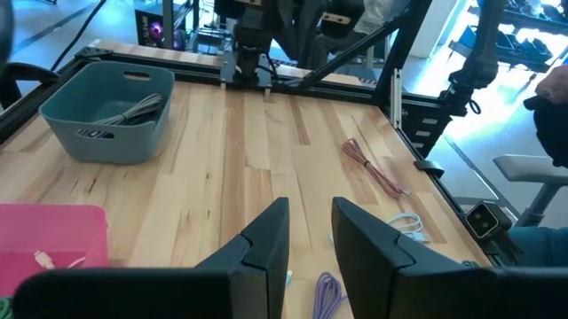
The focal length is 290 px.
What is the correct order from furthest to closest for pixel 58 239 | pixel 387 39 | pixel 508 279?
pixel 387 39, pixel 58 239, pixel 508 279

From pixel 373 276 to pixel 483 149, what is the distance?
117.25 inches

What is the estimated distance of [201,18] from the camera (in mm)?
3039

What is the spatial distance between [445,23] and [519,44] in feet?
3.538

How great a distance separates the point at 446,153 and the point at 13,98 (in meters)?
2.560

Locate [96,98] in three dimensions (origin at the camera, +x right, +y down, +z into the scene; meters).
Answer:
(-0.341, -0.114, 0.512)

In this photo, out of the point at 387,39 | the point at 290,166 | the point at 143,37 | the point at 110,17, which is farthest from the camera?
the point at 110,17

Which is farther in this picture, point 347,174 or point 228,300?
point 347,174

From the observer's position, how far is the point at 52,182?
385 mm

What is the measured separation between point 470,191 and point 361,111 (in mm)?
1690

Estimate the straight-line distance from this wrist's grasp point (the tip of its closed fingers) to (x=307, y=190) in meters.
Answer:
0.362

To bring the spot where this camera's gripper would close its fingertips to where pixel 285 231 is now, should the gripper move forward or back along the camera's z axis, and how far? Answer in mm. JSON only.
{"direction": "back", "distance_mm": 26}

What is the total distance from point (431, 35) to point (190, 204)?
4.760 meters

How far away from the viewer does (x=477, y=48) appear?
0.723 metres

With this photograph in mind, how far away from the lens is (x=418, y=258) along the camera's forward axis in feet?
0.204

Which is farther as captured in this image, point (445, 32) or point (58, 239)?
point (445, 32)

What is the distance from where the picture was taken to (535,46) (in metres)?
4.042

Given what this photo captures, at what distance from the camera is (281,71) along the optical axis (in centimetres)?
79.1

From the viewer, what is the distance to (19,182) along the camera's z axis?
37.6 centimetres

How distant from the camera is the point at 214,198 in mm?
417

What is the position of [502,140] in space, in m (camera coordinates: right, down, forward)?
(2.074, -0.210, 2.723)

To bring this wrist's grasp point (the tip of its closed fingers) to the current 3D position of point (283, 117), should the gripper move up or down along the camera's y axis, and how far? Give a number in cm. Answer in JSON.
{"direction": "up", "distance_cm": 11.8}

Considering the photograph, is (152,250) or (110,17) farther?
(110,17)

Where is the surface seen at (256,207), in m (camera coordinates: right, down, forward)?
(-0.044, 0.066, 0.418)

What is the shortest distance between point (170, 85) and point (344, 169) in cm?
35.7

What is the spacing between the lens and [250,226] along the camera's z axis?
8.0 cm

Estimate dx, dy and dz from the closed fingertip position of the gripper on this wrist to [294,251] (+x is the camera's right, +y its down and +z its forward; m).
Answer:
(0.000, 0.096, 0.264)
